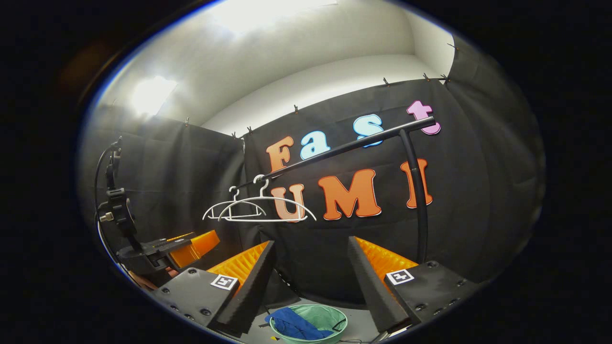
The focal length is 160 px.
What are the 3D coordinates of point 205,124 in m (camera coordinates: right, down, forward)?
(-2.281, -1.289, 2.696)

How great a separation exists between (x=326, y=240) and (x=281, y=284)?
2.351 feet

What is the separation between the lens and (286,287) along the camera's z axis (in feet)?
3.40

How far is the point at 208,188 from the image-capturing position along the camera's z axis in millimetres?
1063

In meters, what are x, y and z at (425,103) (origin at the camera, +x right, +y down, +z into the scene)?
(0.834, -0.579, 0.732)

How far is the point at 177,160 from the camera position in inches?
34.30

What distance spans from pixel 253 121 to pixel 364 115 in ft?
5.23

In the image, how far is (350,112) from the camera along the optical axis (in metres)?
1.02

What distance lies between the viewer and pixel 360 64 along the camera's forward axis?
1.31 metres

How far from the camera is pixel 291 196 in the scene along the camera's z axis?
115.3cm

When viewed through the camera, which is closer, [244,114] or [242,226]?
[242,226]

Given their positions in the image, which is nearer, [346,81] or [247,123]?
[346,81]

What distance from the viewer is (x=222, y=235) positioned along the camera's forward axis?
1.01 metres

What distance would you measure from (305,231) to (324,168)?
54.8cm

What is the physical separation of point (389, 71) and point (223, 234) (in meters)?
2.28

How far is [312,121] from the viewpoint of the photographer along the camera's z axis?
1.17 meters

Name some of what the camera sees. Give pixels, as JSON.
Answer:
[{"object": "hangers", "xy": [260, 210]}, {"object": "floor", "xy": [356, 320]}, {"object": "hamper", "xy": [330, 316]}]

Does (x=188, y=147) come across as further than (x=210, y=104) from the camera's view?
No
